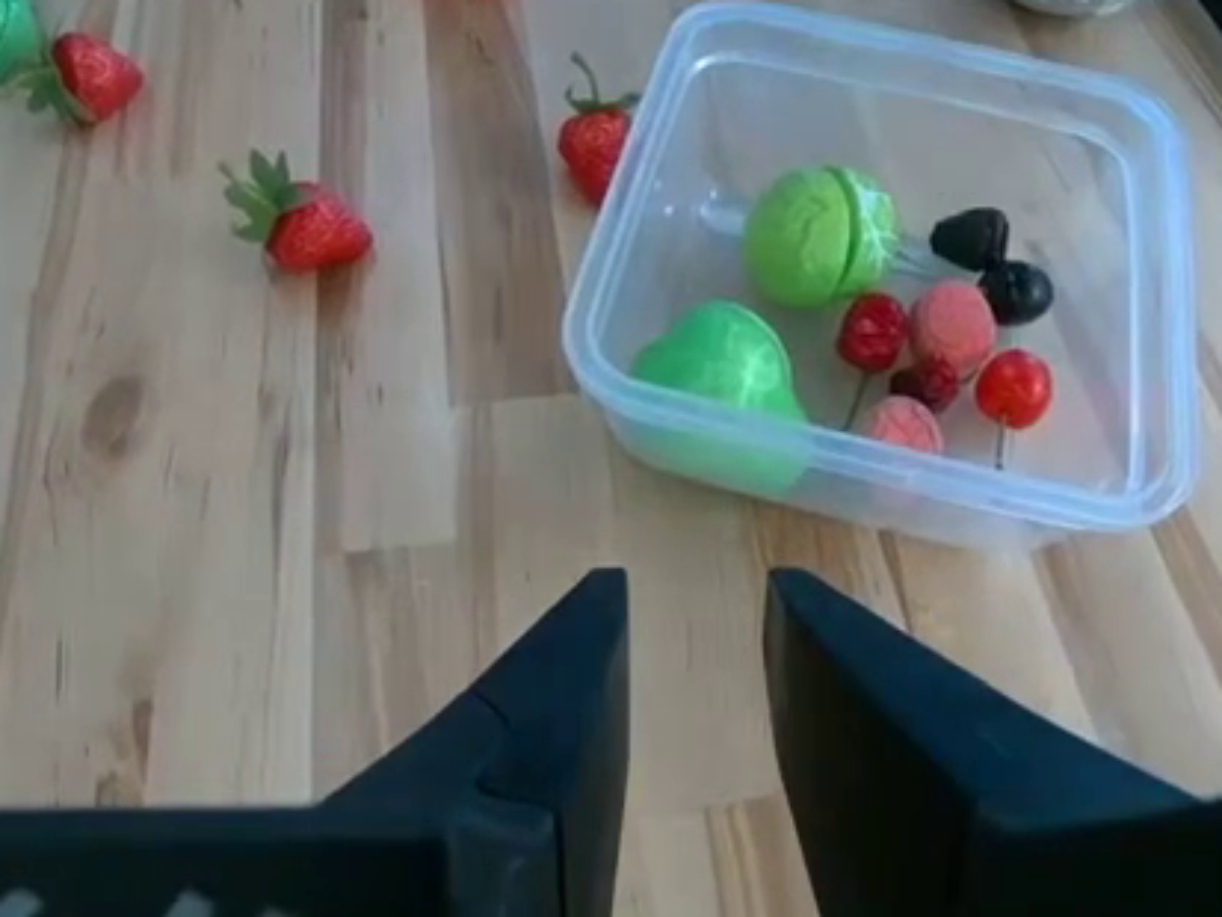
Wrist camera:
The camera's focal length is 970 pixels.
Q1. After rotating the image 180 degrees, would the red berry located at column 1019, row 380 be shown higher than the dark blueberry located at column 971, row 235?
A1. yes

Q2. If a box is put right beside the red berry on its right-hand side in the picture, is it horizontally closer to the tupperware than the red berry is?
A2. no

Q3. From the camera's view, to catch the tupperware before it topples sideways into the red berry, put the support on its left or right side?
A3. right

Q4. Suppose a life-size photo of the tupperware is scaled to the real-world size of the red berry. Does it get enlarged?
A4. no

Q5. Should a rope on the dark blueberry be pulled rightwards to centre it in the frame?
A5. no

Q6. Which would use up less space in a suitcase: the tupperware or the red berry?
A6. the red berry

